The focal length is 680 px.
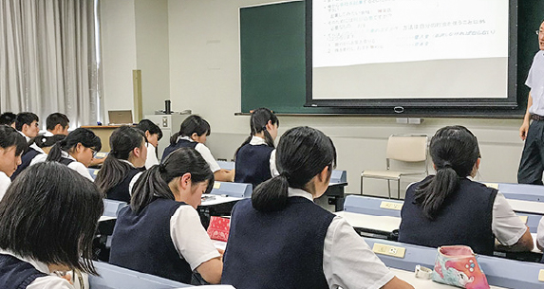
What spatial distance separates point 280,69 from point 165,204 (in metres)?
5.62

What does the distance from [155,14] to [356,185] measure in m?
3.80

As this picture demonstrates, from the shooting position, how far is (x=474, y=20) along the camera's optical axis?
5.96 m

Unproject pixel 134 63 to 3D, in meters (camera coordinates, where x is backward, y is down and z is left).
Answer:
(-9.00, -1.08, 1.84)

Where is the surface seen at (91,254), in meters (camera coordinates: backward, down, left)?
(-1.54, 0.25, 0.41)

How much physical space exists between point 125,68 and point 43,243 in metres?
7.94

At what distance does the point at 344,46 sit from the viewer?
700 cm

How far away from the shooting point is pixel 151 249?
2394 millimetres

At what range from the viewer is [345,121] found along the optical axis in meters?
7.35

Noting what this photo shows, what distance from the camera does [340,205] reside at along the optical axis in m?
4.96

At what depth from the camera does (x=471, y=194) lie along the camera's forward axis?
255cm

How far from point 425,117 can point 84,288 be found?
4776mm

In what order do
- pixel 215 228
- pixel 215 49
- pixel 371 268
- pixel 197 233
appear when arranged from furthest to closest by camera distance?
pixel 215 49
pixel 215 228
pixel 197 233
pixel 371 268

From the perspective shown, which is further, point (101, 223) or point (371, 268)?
point (101, 223)

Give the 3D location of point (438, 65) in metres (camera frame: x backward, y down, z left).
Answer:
(-6.27, -0.73, -1.53)

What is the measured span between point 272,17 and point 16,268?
6.77 metres

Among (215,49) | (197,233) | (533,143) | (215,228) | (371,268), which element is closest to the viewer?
(371,268)

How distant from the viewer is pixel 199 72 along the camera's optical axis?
8.96 metres

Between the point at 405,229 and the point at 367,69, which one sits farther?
the point at 367,69

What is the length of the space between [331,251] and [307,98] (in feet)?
18.5

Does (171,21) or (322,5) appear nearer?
(322,5)

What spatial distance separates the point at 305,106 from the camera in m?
7.53

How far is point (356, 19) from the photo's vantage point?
687 centimetres
